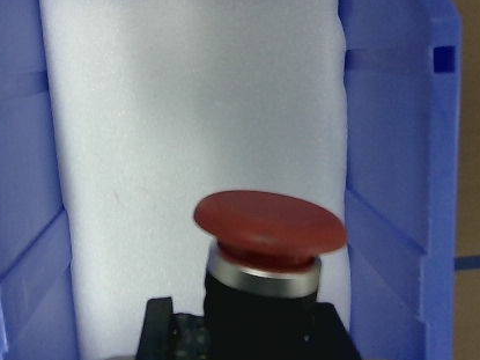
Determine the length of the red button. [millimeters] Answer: 37
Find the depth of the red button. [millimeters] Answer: 126
